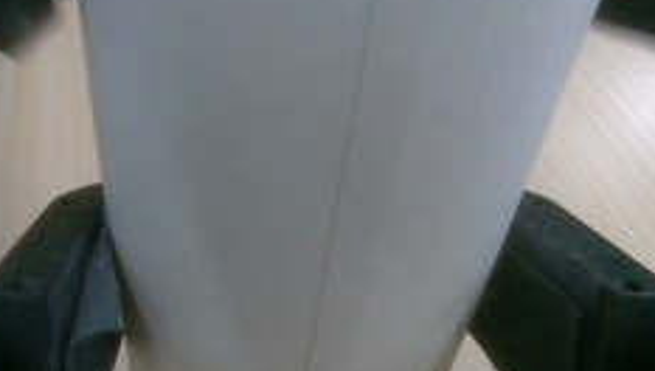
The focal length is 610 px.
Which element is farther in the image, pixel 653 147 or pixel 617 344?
pixel 653 147

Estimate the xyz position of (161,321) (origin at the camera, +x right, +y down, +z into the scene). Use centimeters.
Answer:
(-2.1, 1.7, 7.4)

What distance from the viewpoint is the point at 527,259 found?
8.2 cm

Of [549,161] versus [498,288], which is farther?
[549,161]

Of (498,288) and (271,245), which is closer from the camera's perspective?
(271,245)

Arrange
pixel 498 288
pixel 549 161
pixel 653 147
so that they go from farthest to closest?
pixel 653 147 → pixel 549 161 → pixel 498 288

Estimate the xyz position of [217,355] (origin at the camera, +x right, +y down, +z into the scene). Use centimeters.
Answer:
(-1.3, 2.0, 7.2)

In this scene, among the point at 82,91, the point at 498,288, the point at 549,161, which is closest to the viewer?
the point at 498,288

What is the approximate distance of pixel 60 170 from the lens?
0.164 m

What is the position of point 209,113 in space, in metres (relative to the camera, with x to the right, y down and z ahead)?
(-0.011, -0.007, 0.055)

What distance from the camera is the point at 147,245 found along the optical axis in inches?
2.68

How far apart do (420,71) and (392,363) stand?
3.9 centimetres

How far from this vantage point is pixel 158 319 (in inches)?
2.89

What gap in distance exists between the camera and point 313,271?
6.4 cm

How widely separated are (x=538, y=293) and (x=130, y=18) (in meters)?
0.057

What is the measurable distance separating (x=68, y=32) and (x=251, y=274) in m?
0.171

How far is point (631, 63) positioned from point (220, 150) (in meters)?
0.338

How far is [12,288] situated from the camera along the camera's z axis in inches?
2.30

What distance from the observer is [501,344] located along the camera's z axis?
8.8 centimetres

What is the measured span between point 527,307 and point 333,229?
3.3 cm

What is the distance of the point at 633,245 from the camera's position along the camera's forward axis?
0.241m

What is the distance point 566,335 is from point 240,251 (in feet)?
0.126

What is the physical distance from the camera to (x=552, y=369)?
7.7cm
